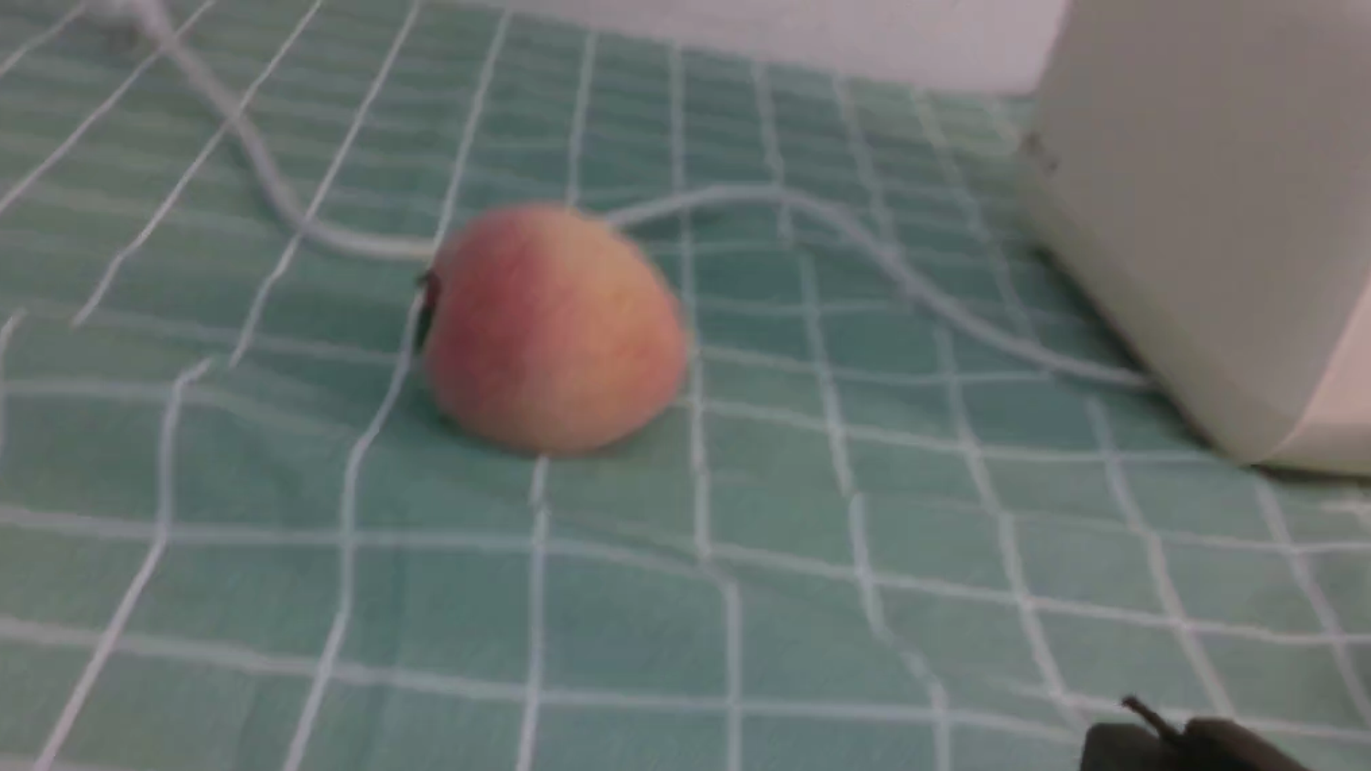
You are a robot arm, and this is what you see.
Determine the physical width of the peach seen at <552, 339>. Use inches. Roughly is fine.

3

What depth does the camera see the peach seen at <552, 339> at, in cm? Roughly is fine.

32

